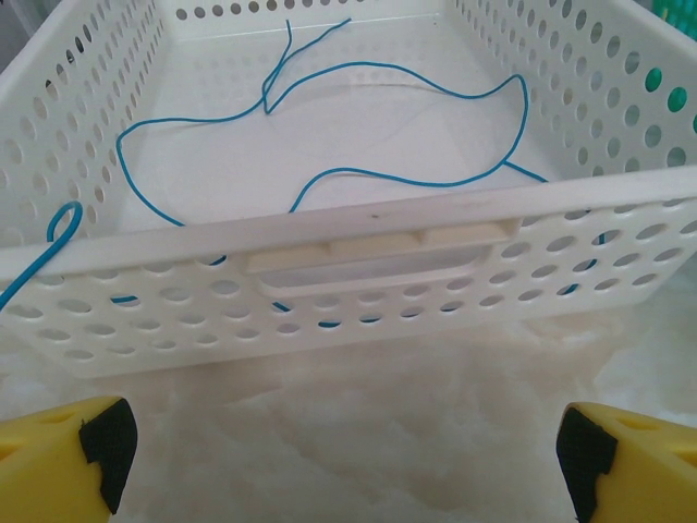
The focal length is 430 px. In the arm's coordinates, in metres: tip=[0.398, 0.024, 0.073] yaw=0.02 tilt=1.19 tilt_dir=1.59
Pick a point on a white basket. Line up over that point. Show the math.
White basket: pixel (509, 275)
Spot straight below the gripper: (347, 494)
Offset right in the image ≈ 0.054 m
Offset up in the image ≈ 0.054 m
Image right, in the arm's axes = (cos(yaw), sin(yaw)) = (cos(0.02), sin(0.02)) = (1.000, 0.020)
Image up, in the arm's axes = (-sin(yaw), cos(yaw)) = (-0.020, 1.000)
Move = offset right × image right + offset up × image up = 0.054 × (1.000, 0.020) + 0.054 × (-0.020, 1.000) = (0.053, 0.055) m
New position = tip + move = (0.398, 0.024) + (0.053, 0.055) = (0.451, 0.079) m
Length of the move = √(0.053² + 0.055²) = 0.076 m
Lined up to begin with (within 0.02 m)? 0.076 ≥ 0.02, so no
